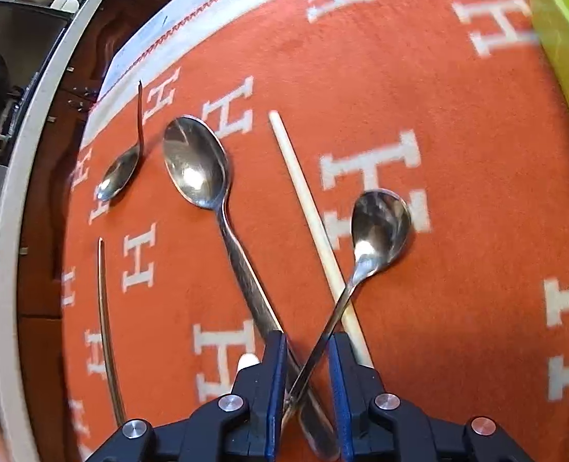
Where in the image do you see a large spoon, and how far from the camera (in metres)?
[209,201], 0.175 metres

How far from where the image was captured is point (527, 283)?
0.088 meters

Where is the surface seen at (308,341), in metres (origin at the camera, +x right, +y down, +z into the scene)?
(0.010, 0.048, 0.131)

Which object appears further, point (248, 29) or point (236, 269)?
point (248, 29)

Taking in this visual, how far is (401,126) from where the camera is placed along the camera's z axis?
12.8 cm

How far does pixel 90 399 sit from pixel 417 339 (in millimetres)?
313

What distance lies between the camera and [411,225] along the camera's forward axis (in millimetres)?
117

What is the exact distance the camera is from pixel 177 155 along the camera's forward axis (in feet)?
0.591

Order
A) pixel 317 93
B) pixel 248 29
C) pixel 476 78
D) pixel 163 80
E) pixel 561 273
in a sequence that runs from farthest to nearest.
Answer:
1. pixel 163 80
2. pixel 248 29
3. pixel 317 93
4. pixel 476 78
5. pixel 561 273

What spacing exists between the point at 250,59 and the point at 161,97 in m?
0.106

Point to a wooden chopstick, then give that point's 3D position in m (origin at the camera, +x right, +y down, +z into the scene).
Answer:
[306, 206], at (0.010, -0.011, 0.145)

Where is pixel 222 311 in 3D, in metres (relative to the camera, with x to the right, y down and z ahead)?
(-0.033, 0.042, 0.161)

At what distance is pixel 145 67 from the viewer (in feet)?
0.996

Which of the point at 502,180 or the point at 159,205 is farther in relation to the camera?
the point at 159,205

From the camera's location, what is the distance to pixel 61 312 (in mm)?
377

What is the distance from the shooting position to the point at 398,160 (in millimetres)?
126

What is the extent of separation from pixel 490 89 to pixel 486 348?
10.9 cm

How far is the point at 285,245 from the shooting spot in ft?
0.485

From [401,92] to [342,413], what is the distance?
0.439ft
